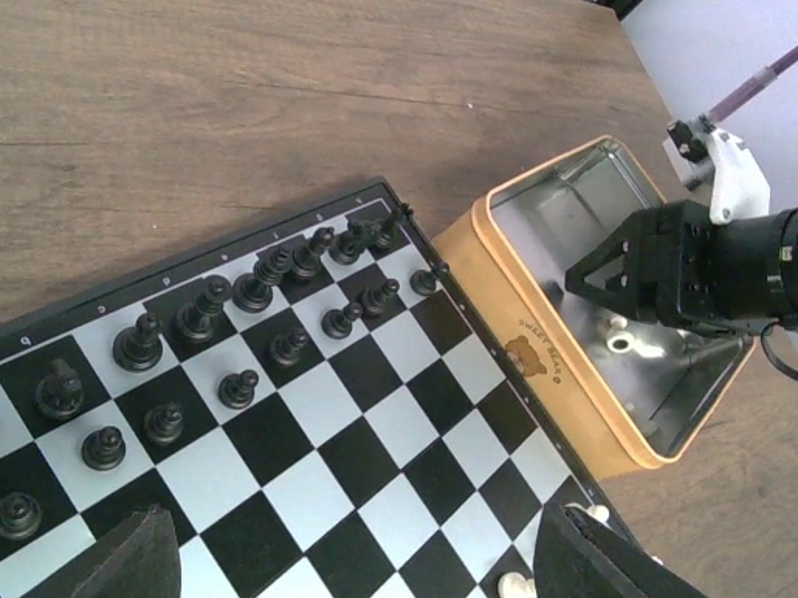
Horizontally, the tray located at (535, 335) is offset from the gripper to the right.
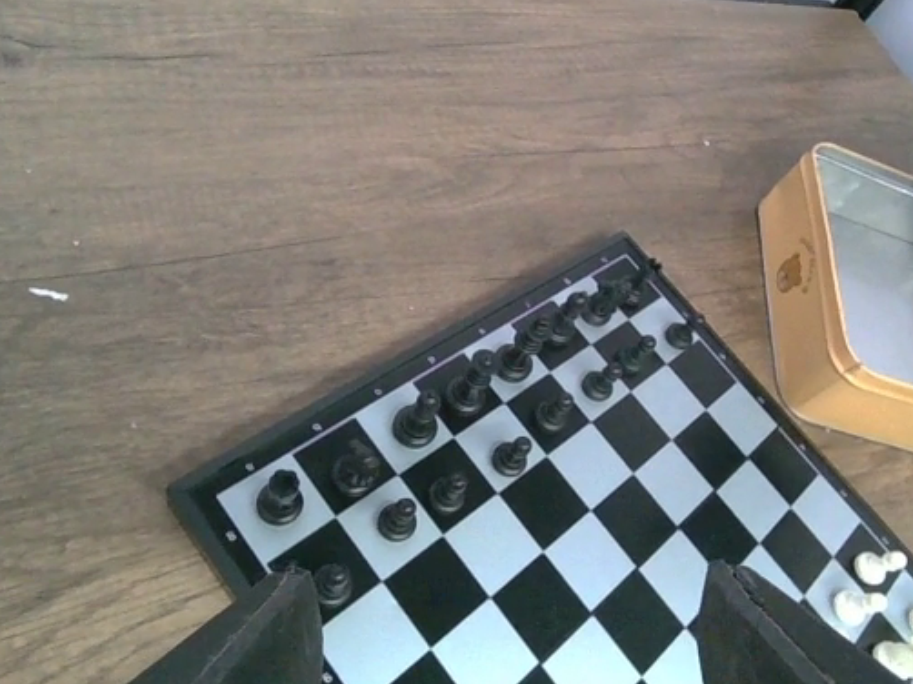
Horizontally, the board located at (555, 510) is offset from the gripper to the right.
